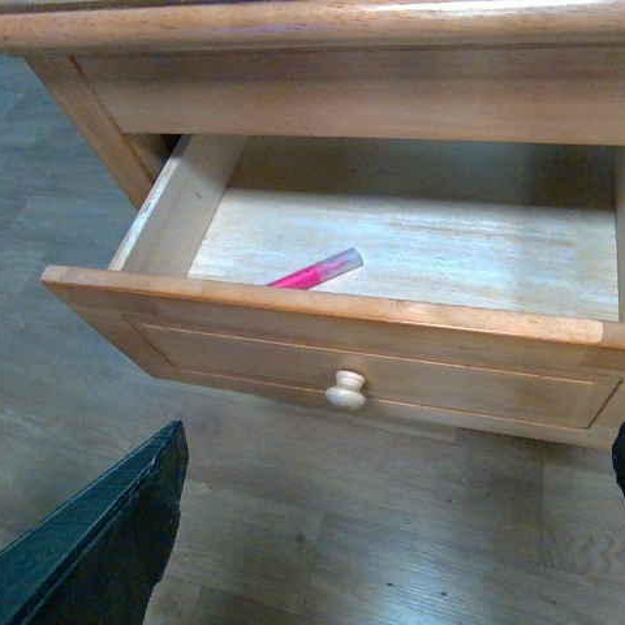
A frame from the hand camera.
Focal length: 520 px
Input: Is the tool tip left of the open drawer at x=478, y=382? Return a boolean.
Output: true
Input: By how much should the gripper move forward to bring its tips level with the open drawer at x=478, y=382, in centimetres? Roughly is fine. Digits only.
Output: 15
